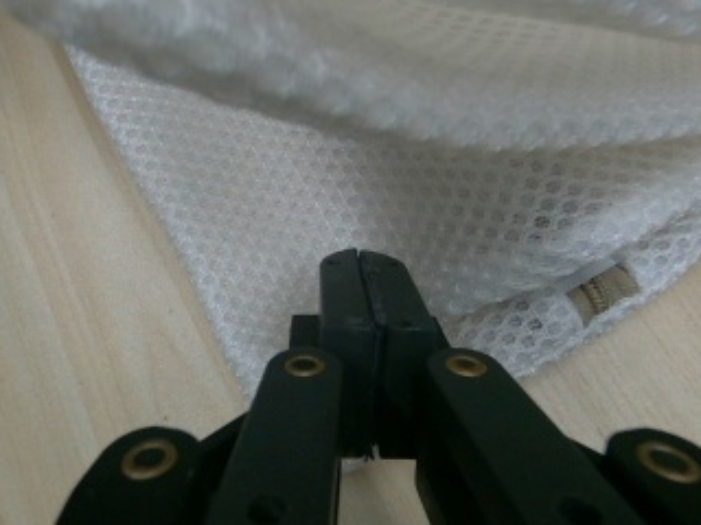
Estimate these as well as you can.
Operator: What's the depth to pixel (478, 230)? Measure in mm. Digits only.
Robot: 106
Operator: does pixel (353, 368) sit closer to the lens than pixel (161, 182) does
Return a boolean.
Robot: True
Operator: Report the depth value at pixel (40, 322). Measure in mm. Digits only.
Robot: 117
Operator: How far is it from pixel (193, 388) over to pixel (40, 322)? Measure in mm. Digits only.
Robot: 45
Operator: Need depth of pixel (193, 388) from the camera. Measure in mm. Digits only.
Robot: 112
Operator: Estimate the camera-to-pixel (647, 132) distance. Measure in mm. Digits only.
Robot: 117
